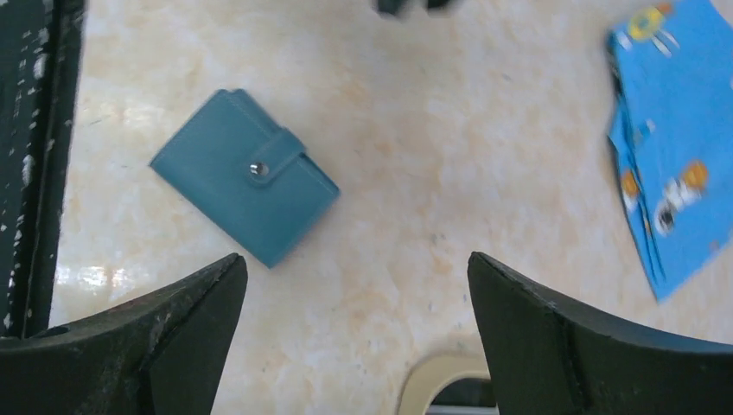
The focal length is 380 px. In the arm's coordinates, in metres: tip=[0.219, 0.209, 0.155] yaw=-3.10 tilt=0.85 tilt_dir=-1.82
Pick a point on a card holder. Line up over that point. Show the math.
Card holder: pixel (235, 163)
Going straight down, the gripper lands at: (305, 228)
Error right in the picture: about -0.045 m
Error up in the picture: about 0.044 m
Picture right, in the arm's axes = (cos(yaw), sin(yaw)) = (cos(-3.10), sin(-3.10)) = (-0.999, -0.042)
Picture up, in the arm's axes = (-sin(yaw), cos(yaw)) = (0.042, -0.999)
Move = error right * picture right + error up * picture up = -0.045 * (-0.999, -0.042) + 0.044 * (0.042, -0.999) = (0.047, -0.042) m
Target = tip + move = (0.219, 0.209) + (0.047, -0.042) = (0.266, 0.167) m
Distance to move = sqrt(0.047^2 + (-0.042)^2) = 0.063 m
Lined up already (within 0.02 m)? 0.063 >= 0.02, so no
